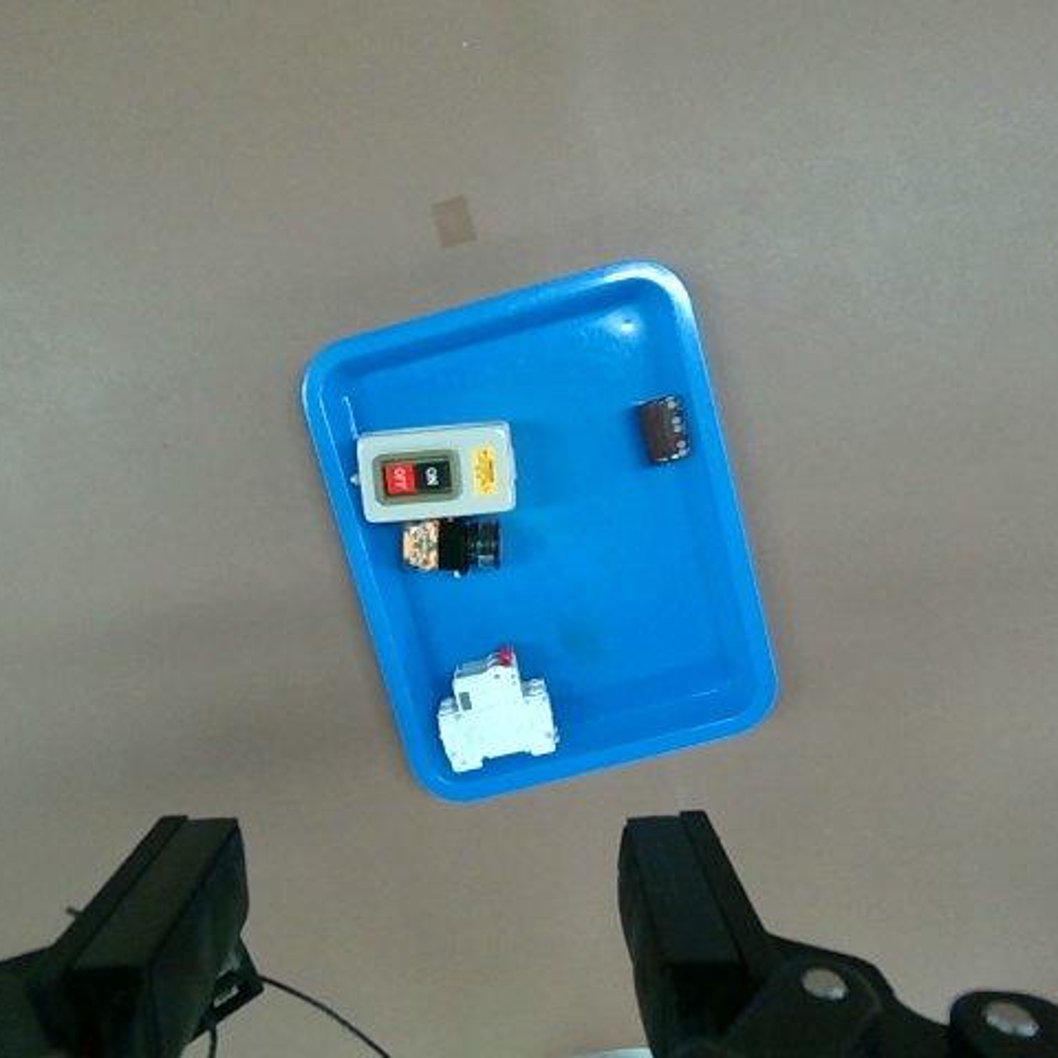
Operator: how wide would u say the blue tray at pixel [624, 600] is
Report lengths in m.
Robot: ~0.263 m.
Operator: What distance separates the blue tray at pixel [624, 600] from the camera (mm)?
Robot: ~612 mm.
